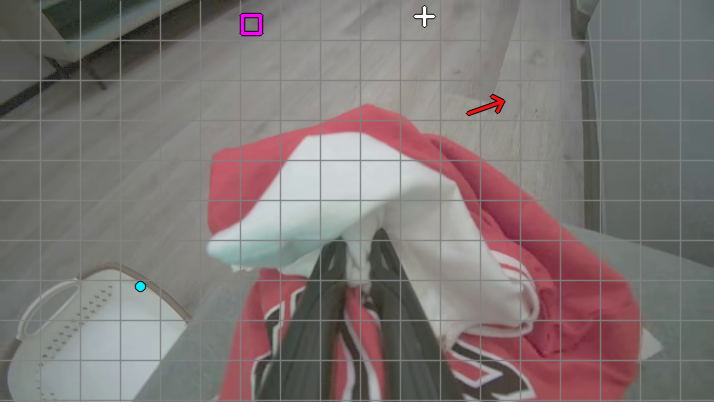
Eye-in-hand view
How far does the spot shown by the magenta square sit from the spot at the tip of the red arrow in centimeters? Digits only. 136.5
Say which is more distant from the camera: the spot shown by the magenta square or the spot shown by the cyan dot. spot shown by the magenta square
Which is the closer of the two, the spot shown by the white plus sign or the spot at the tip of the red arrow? spot at the tip of the red arrow
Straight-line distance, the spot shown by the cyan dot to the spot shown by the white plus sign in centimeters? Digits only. 159.3
